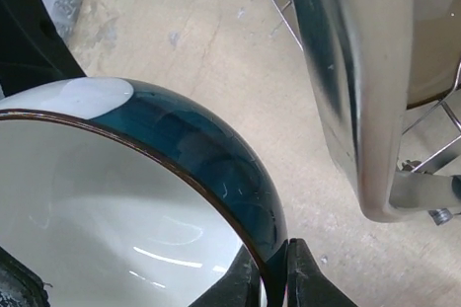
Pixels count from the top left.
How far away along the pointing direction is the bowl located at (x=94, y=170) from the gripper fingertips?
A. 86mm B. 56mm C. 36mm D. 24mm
D.
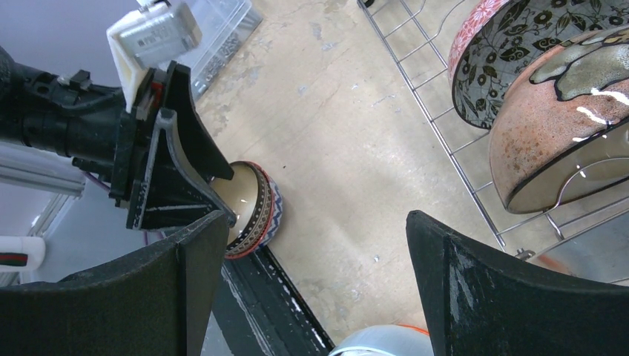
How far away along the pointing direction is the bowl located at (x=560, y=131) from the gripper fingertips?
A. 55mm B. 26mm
B.
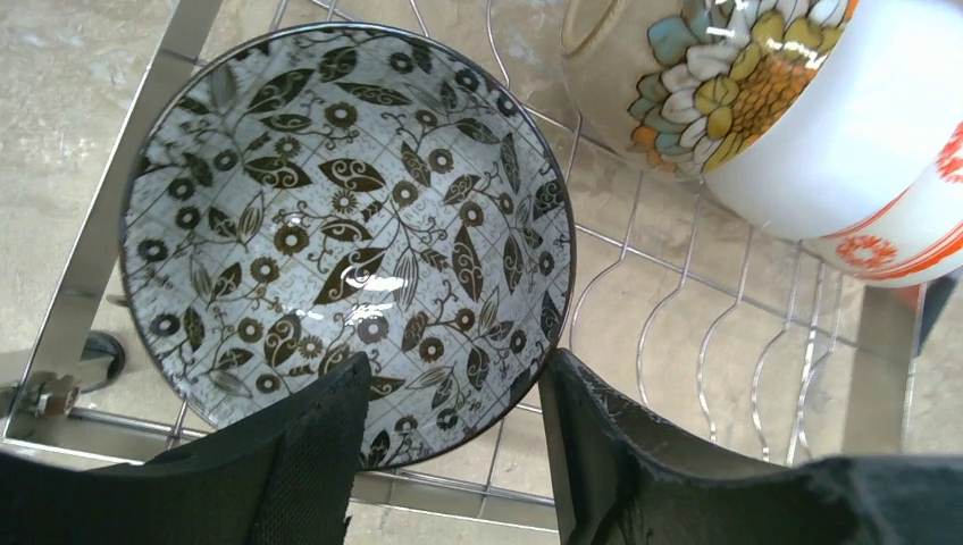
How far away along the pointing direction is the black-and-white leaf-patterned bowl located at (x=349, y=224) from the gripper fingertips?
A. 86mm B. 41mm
B.
